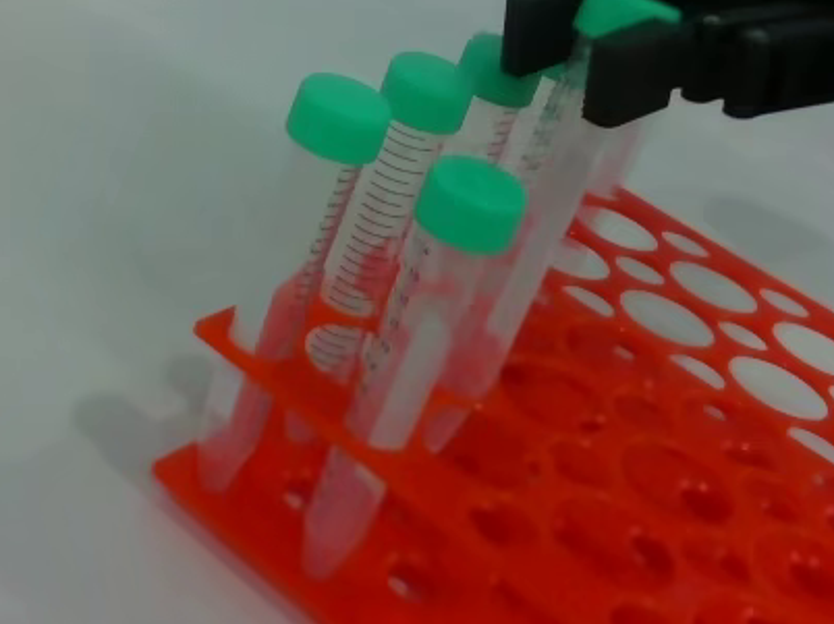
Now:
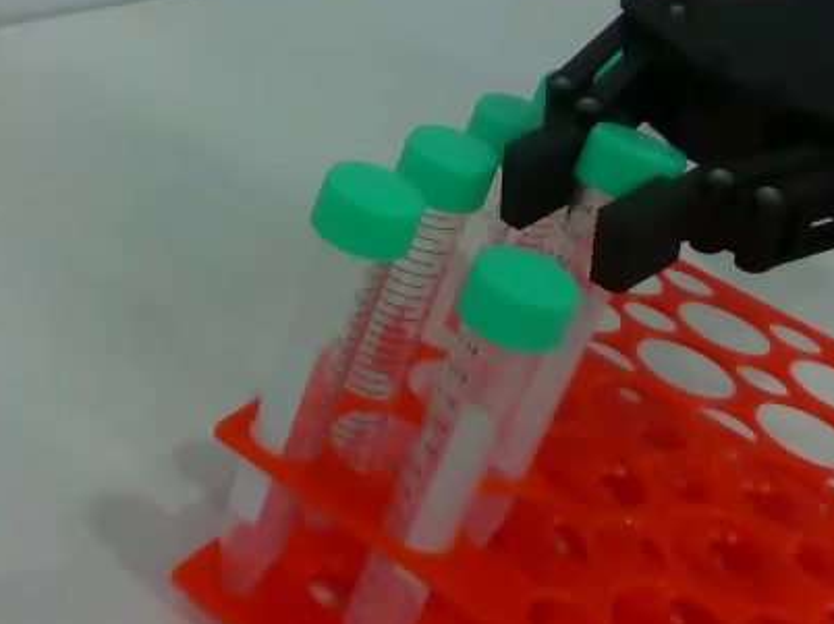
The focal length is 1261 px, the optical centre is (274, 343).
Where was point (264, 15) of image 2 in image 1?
out of view
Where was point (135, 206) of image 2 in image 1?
[132, 144]
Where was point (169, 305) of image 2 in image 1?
[160, 236]
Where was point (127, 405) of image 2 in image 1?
[116, 322]
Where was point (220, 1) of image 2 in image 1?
out of view
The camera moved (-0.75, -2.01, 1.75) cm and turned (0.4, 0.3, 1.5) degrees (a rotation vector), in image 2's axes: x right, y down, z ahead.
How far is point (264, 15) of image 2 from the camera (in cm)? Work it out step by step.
Same point in image 1: out of view, so can't triangulate
Depth by eye ≈ 65.7 cm
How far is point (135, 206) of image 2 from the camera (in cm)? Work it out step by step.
Same point in image 1: (132, 144)
Lens distortion: small
With the camera's turn undone = (132, 144) rotated by (-0.4, -0.3, -1.5) degrees = (120, 157)
Shift in y = 157 - 206 = -49 px
Pixels from centre = 157 - 343 = -186 px
Depth = (focal length * move down - pixels from centre * move ahead) / shift = (1261 * (-2.01) - (-186) * 1.75) / (-49) = (-2534.61 - (-325.5)) / (-49) = -2209.11 / (-49) = 45.1 cm
